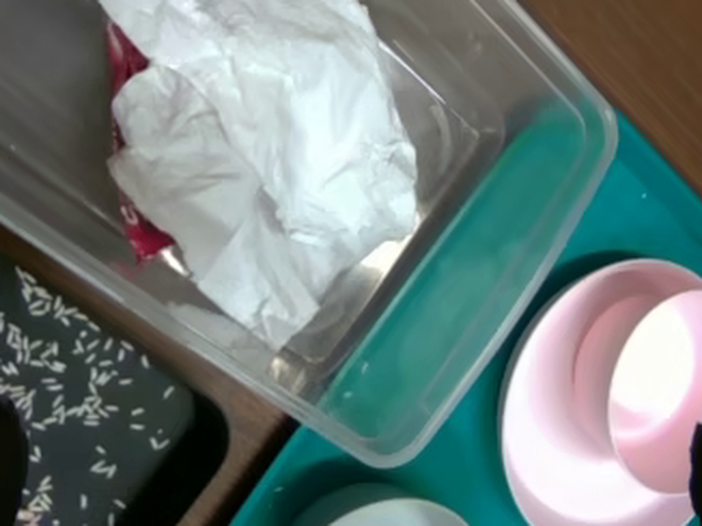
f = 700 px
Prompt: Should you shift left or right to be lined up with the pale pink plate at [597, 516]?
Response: right

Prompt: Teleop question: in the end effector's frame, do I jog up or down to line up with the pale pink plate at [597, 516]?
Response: down

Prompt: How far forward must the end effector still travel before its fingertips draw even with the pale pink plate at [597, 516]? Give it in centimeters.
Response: 23.5 centimeters

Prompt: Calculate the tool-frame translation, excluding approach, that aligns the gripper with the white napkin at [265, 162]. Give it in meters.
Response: left by 0.042 meters; down by 0.053 meters

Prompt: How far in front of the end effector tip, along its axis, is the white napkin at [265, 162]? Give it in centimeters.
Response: 20.8 centimeters

